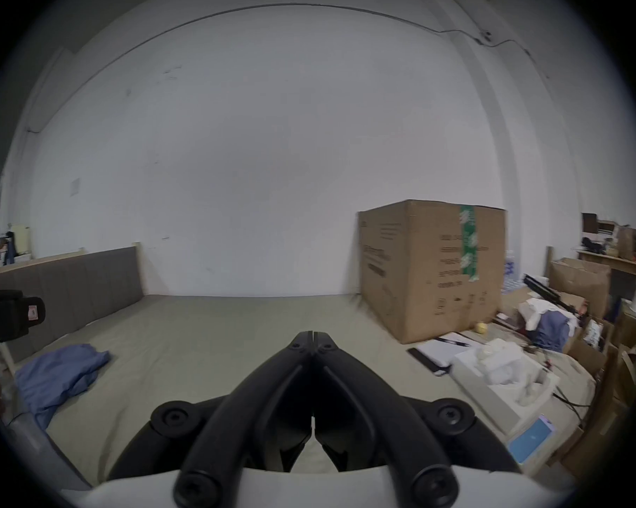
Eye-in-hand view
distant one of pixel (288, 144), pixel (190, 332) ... Pixel (288, 144).
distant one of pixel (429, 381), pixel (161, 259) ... Pixel (161, 259).
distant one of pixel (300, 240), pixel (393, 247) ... Pixel (300, 240).
